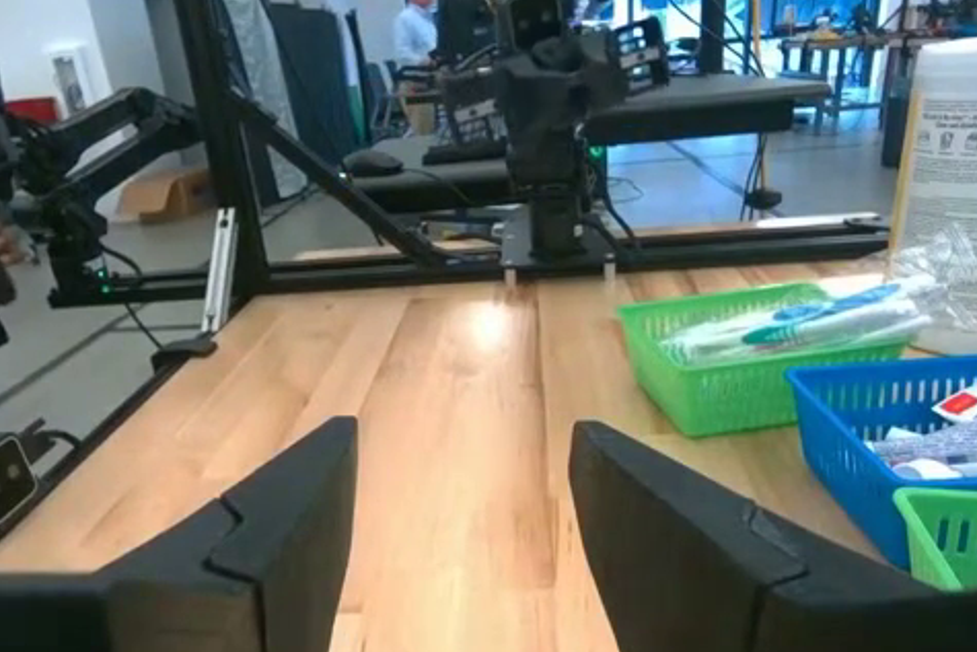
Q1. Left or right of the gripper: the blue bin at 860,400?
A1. right

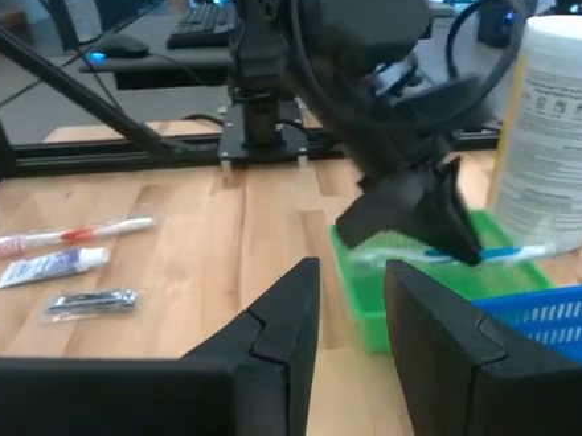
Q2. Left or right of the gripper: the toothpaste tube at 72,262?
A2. left

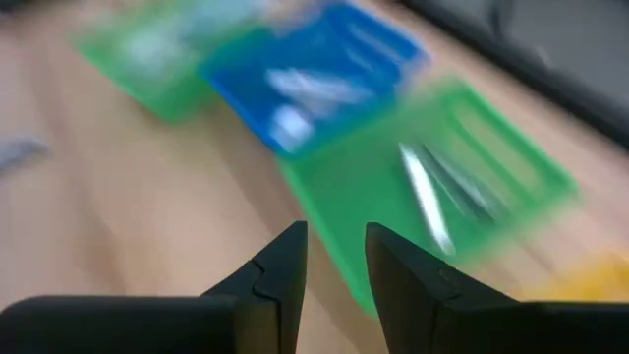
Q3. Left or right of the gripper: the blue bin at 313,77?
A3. left

